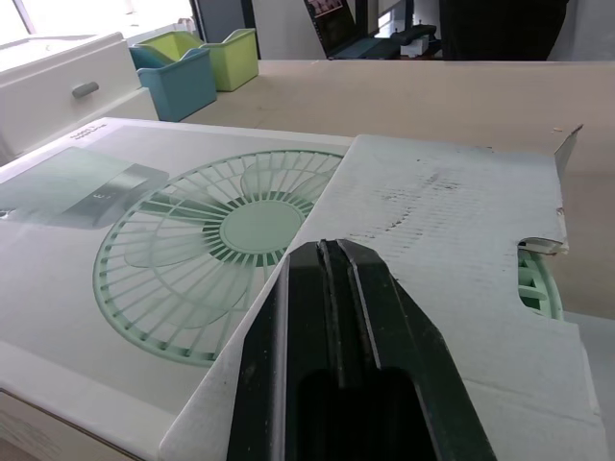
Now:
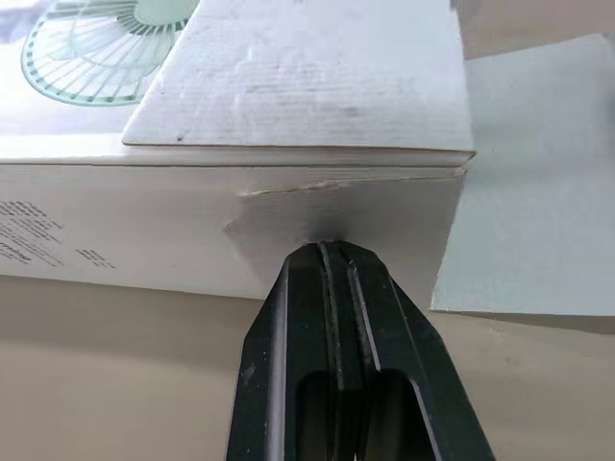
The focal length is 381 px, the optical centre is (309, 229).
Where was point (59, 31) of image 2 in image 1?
[144, 227]
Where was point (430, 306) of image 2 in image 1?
out of view
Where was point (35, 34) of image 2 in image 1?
[122, 224]
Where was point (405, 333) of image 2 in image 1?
on the gripper
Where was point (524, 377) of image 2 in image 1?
out of view
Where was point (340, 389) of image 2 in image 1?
on the gripper
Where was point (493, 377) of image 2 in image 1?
out of view
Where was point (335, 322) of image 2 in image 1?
on the gripper
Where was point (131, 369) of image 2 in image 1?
out of view
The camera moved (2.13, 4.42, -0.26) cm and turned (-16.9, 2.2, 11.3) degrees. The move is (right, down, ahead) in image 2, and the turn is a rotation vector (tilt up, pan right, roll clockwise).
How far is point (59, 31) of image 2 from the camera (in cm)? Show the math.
In image 1: (144, 227)
Lens distortion: small
With the camera's turn undone = (144, 227) rotated by (16.9, -2.2, -11.3) degrees = (112, 147)
Shift in y = 147 - 31 = 116 px
Pixels from centre = 147 - 229 = -82 px
Depth = (focal length × move down - pixels from centre × move ahead) / shift = (381 × 4.42 - (-82) × (-0.26)) / 116 = (1684.02 - 21.32) / 116 = 1662.7 / 116 = 14.3 cm
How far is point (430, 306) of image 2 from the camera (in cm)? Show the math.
In image 1: out of view, so can't triangulate
Depth by eye ≈ 13.6 cm
